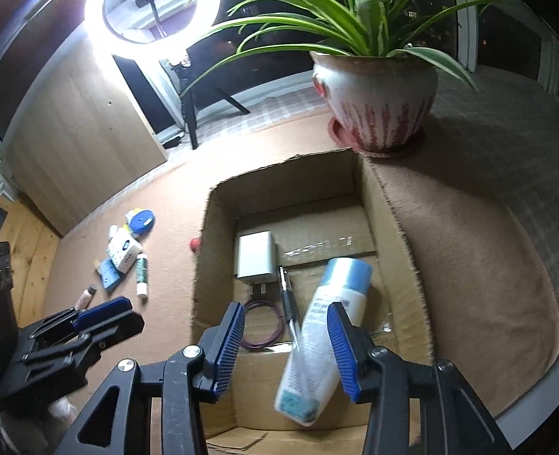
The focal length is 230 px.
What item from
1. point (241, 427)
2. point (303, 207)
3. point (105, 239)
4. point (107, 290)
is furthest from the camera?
point (105, 239)

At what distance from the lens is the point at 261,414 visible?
0.155 m

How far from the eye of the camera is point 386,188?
0.253m

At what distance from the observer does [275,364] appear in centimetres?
18.1

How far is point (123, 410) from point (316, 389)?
5.34 inches

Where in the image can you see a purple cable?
[262,325]

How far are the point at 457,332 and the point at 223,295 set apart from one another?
0.758ft

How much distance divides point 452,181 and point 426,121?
0.148 meters

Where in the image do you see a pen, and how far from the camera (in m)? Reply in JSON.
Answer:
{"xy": [285, 288], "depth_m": 0.208}

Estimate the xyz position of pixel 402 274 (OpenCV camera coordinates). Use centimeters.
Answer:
(9.2, 3.4, 15.2)

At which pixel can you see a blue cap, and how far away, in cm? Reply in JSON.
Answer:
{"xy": [347, 274], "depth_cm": 18.0}

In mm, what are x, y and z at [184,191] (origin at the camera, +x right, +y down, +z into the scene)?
(-166, -65, 373)

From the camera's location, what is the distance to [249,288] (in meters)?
0.230

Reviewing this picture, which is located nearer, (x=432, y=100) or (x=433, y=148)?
(x=432, y=100)

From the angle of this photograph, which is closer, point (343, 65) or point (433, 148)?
point (343, 65)

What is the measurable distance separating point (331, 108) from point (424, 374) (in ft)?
0.946

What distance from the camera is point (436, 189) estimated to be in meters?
0.232

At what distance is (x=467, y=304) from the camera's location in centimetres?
15.4

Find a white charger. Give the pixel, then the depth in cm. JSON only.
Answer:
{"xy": [256, 261], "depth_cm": 21.6}

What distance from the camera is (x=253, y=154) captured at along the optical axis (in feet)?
1.205

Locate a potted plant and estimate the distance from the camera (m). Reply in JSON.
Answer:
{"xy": [377, 102], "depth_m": 0.200}

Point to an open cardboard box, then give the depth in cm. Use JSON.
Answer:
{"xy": [391, 221], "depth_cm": 16.7}

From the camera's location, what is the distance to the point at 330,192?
256mm
